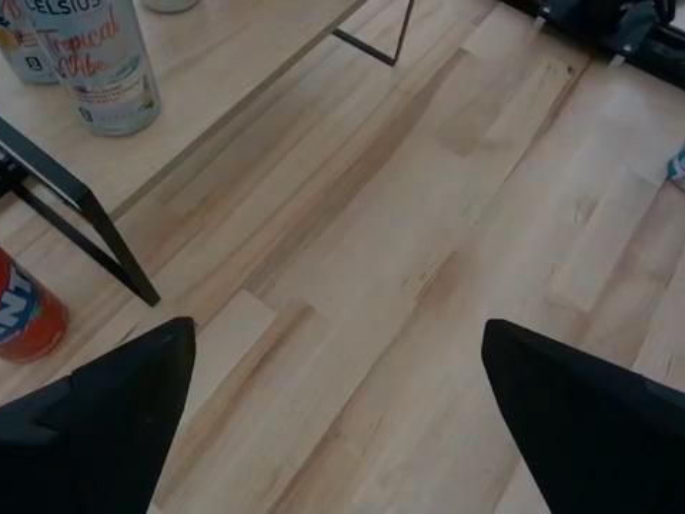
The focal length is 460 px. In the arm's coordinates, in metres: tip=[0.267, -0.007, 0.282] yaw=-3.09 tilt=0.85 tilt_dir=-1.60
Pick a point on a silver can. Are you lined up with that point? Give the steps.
Silver can: pixel (14, 33)
Where the gripper would land if lowered vertically: (280, 461)
Offset right in the image: about -0.183 m
Offset up in the image: about 0.231 m
Image right, in the arm's axes = (cos(yaw), sin(yaw)) = (cos(-3.09), sin(-3.09)) = (-0.999, -0.052)
Image up, in the arm's axes = (-sin(yaw), cos(yaw)) = (0.052, -0.999)
Move = offset right * image right + offset up * image up = -0.183 * (-0.999, -0.052) + 0.231 * (0.052, -0.999) = (0.195, -0.221) m
New position = tip + move = (0.267, -0.007) + (0.195, -0.221) = (0.462, -0.228) m
Distance to move = sqrt(0.195^2 + (-0.221)^2) = 0.295 m
Lined up (within 0.02 m)? 0.295 >= 0.02, so no
